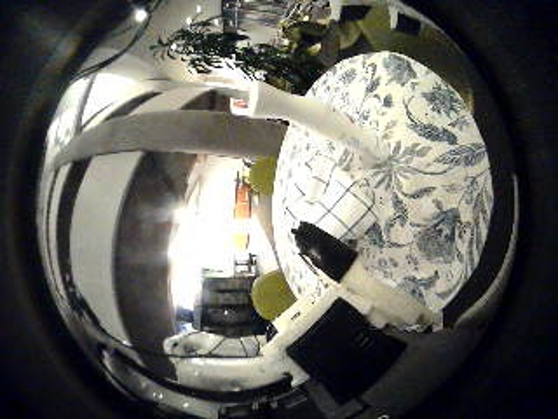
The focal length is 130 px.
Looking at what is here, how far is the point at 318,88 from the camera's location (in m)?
0.421

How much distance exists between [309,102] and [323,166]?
0.499ft

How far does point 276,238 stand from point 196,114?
1.799m

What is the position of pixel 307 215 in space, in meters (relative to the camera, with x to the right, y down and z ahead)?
(0.066, 0.021, 0.280)

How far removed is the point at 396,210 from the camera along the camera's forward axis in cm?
18.8

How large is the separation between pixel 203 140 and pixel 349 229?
181.5 cm

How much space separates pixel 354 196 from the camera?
0.234 m

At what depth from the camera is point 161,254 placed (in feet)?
6.192

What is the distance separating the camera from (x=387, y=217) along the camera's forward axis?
204mm

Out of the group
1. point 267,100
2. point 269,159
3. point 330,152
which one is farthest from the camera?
point 269,159

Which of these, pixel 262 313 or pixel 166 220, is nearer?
pixel 262 313

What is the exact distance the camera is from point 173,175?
2.018m

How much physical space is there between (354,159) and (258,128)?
1652 millimetres

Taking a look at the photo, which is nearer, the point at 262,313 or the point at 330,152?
the point at 330,152

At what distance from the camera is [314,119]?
16.0 cm

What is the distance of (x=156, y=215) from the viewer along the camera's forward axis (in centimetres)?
173.3

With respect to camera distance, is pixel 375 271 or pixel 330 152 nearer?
pixel 375 271

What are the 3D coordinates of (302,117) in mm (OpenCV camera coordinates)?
(35, -120, 158)

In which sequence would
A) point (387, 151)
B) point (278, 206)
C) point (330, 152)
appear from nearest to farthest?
point (387, 151), point (330, 152), point (278, 206)

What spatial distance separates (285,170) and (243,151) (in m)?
1.146

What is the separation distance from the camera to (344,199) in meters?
0.242

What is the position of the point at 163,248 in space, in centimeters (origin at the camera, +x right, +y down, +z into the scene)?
(-217.3, 81.5, 194.8)

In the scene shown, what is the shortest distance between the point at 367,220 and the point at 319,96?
19.73 inches
